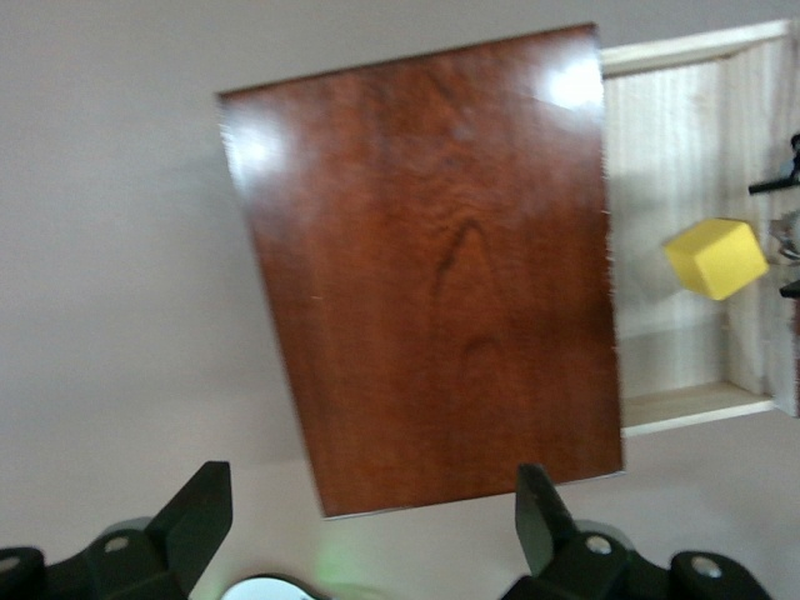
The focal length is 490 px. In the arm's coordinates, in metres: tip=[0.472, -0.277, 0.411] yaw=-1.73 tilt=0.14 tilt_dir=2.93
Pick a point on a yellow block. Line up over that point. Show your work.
Yellow block: pixel (715, 256)
Where the gripper would land: (391, 326)
Error right in the picture ~ 0.271 m
Error up in the picture ~ 0.040 m
Picture right, in the arm's axes = (cos(yaw), sin(yaw)) = (cos(-1.73), sin(-1.73)) = (-0.159, -0.987)
Picture up, in the arm's axes = (-sin(yaw), cos(yaw)) = (0.987, -0.159)
Move = error right * picture right + error up * picture up = 0.271 * (-0.159, -0.987) + 0.040 * (0.987, -0.159) = (-0.004, -0.274) m
New position = tip + move = (0.472, -0.277) + (-0.004, -0.274) = (0.468, -0.551) m
Length of the move = sqrt((-0.004)**2 + (-0.274)**2) = 0.274 m
Lined up to begin with (within 0.02 m)? 0.274 >= 0.02, so no
